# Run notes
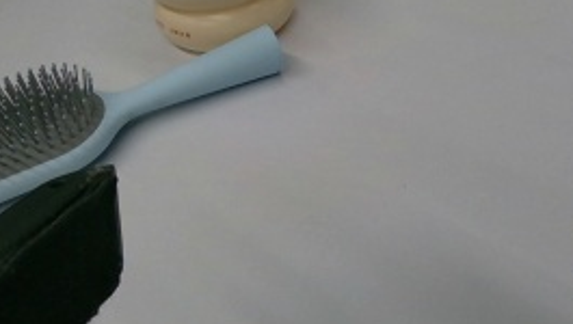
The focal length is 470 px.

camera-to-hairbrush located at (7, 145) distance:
10 inches
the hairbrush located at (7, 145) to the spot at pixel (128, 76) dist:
4 inches
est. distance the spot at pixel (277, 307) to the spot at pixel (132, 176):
5 inches
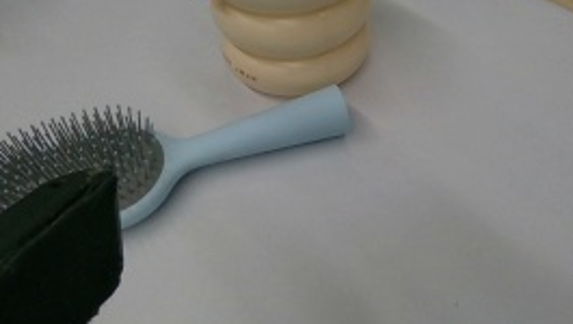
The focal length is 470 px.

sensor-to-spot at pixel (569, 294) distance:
9 inches
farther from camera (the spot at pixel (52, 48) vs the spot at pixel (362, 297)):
the spot at pixel (52, 48)
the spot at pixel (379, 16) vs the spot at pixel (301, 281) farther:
the spot at pixel (379, 16)
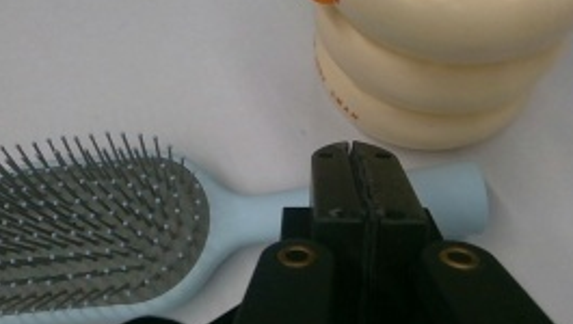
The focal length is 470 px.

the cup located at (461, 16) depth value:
5 inches
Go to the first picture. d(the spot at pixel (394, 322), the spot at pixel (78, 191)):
6 inches
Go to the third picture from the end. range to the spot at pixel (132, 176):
10 inches
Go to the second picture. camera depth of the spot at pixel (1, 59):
15 inches
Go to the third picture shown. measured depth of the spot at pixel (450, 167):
7 inches
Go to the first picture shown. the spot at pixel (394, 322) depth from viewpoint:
7 inches
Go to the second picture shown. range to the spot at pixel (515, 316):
8 inches
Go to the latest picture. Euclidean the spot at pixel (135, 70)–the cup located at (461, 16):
7 inches
